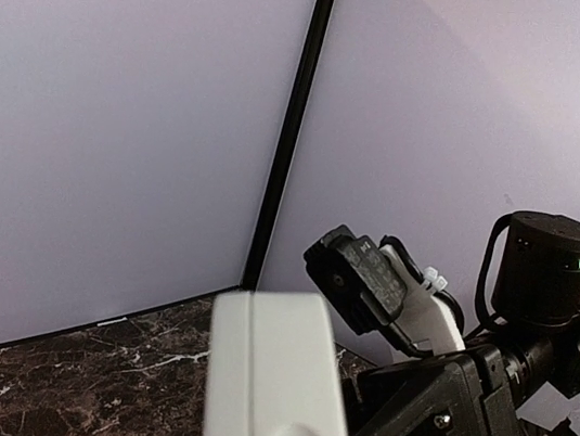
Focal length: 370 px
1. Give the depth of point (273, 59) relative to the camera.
30 inches.
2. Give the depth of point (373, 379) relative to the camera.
7 inches.
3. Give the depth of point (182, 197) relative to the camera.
27 inches.
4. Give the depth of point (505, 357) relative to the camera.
7 inches.
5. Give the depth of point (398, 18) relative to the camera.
28 inches.
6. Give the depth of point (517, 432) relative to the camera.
5 inches.
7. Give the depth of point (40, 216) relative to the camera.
18 inches.
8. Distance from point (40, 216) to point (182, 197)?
That's roughly 11 inches.
